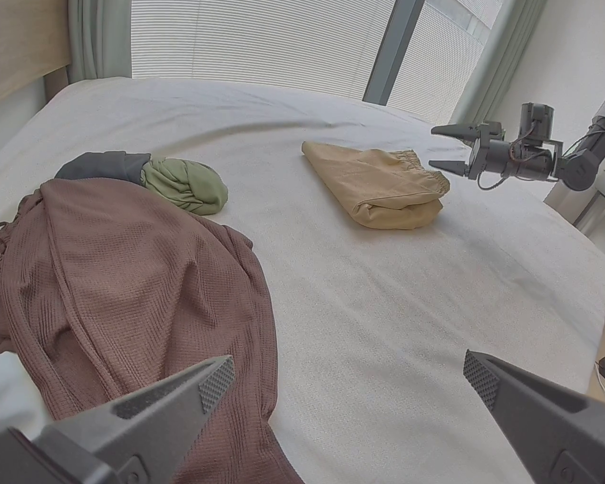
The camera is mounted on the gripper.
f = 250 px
Prompt: Give the depth of the point at column 507, row 81 relative to the camera.
Response: 1255 mm

Prompt: Farther one, the point at column 223, row 417 or the point at column 193, row 266?
Response: the point at column 193, row 266

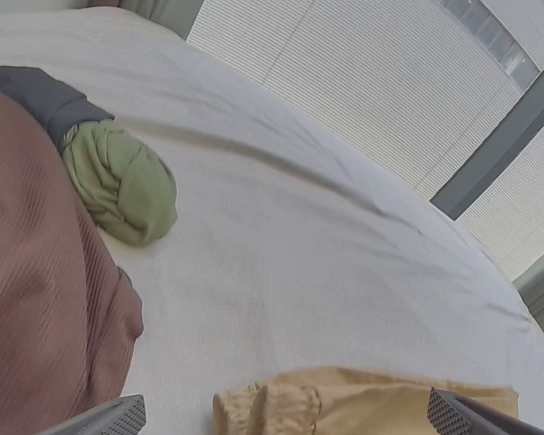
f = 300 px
Prompt: Give the depth of the point at column 377, row 335 relative to the camera.
Response: 315 mm

Prompt: Farther one, the point at column 543, row 182 or the point at column 290, row 357?
Response: the point at column 543, row 182

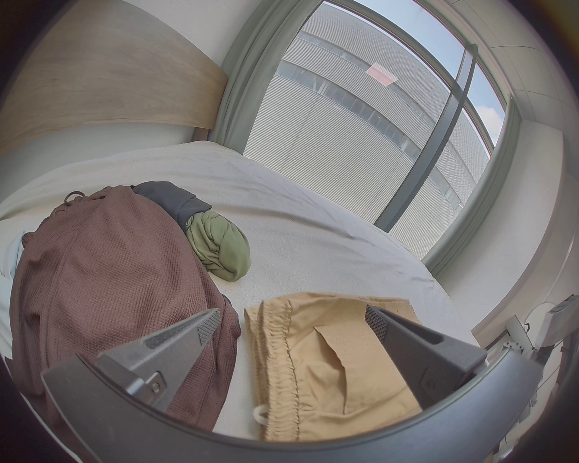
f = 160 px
Prompt: Give the depth of the point at column 240, row 120 relative to the camera.
Response: 868 mm

Prompt: Farther one, the point at column 262, row 95 or the point at column 417, row 182?
Response: the point at column 417, row 182

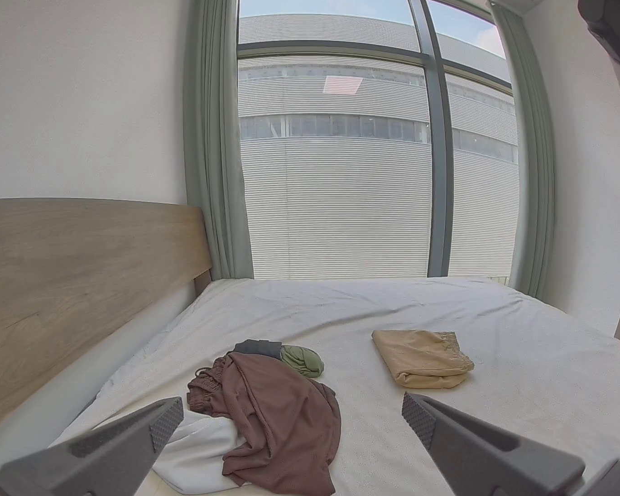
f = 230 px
Prompt: Give the depth of the point at column 473, row 298 relative to the camera.
Response: 1106 mm

Prompt: Farther one, the point at column 392, row 310 or the point at column 500, row 248?
Response: the point at column 500, row 248

